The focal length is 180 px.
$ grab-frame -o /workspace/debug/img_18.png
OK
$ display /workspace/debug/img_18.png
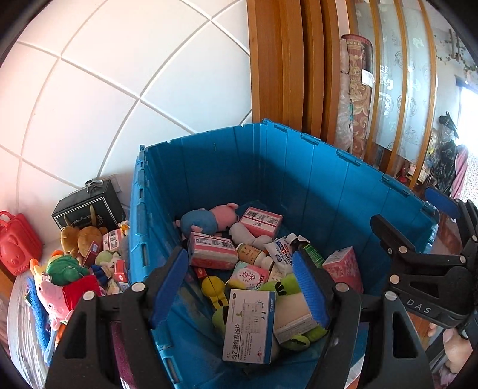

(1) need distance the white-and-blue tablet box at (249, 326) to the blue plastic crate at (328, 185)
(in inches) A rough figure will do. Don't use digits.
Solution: thirteen inches
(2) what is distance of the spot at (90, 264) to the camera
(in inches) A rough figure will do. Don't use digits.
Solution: fifteen inches
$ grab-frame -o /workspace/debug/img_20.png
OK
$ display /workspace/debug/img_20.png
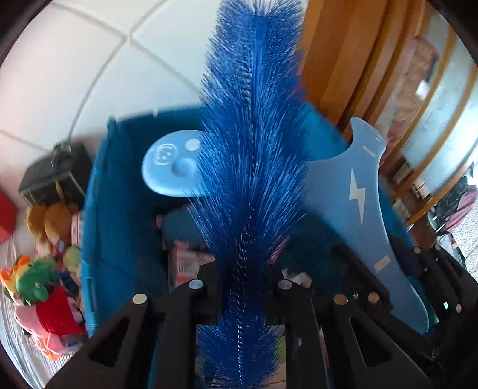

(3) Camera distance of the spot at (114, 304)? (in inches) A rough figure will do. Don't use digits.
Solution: five inches
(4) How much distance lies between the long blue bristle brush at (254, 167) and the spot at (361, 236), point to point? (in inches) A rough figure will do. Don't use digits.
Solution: three inches
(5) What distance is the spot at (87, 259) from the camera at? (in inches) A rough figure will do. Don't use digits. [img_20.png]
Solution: four inches
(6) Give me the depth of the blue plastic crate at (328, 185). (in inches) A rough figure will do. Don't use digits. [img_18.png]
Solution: fifteen inches
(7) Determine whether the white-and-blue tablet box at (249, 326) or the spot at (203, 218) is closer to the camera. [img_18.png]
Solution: the white-and-blue tablet box at (249, 326)
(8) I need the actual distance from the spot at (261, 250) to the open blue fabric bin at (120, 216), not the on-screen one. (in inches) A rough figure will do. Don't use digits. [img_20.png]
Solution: eight inches
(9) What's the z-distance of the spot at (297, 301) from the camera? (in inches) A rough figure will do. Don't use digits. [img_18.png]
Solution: eleven inches
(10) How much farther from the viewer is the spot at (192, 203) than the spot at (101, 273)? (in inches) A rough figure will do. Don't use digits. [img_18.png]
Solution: nine inches
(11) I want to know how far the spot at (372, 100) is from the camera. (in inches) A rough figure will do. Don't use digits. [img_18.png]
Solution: thirty-two inches
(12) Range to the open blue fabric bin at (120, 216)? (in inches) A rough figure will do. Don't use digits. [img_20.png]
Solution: eight inches
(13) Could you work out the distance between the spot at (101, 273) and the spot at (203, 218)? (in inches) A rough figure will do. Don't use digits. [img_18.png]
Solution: thirteen inches
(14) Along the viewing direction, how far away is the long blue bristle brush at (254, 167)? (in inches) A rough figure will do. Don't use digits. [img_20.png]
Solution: three inches
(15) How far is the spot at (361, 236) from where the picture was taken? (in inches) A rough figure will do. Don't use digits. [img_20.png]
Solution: four inches
